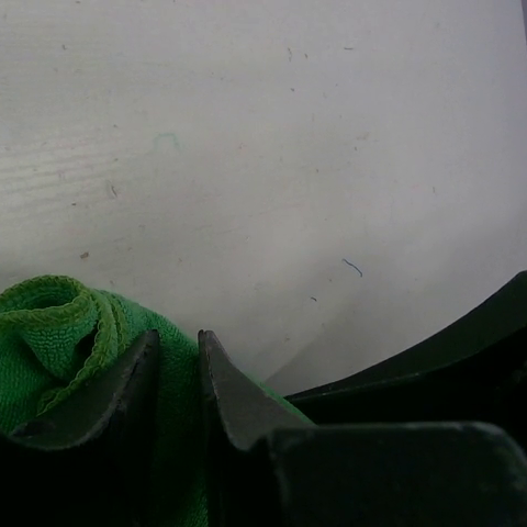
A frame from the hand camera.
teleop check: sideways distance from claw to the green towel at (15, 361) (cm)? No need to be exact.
It comes to 5cm left.
